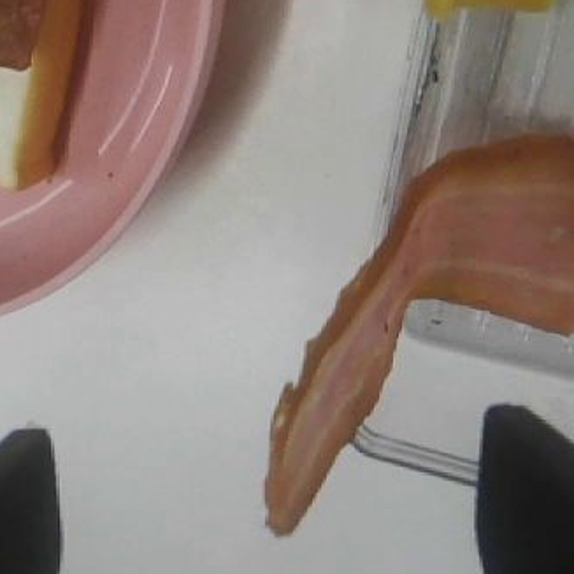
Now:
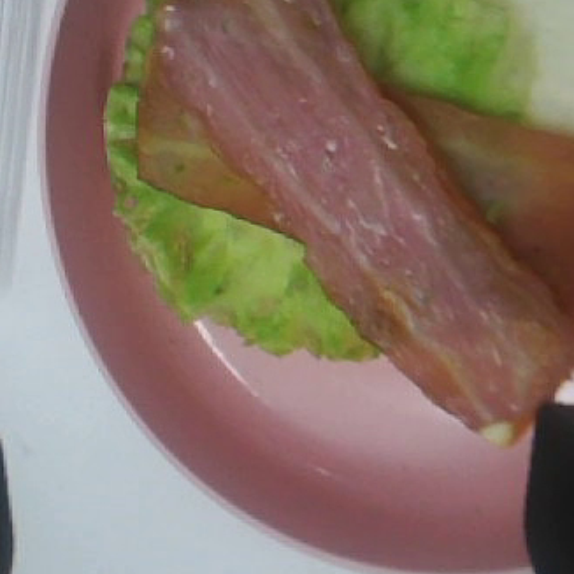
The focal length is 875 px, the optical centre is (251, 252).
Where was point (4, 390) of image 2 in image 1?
out of view
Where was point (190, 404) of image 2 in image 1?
out of view
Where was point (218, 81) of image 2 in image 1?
out of view
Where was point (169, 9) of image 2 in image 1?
out of view
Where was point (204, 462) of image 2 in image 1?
out of view
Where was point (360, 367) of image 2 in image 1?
out of view
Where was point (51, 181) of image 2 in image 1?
out of view
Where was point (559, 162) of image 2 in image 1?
out of view
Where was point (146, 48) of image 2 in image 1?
out of view
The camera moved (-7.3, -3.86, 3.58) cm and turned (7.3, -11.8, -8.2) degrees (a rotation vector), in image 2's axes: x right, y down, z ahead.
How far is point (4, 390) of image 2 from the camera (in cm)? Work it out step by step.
Match in image 1: out of view, so can't triangulate
Estimated depth ≈ 32.5 cm
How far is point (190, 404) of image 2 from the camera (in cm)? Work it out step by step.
Match in image 1: out of view, so can't triangulate
Estimated depth ≈ 25.7 cm
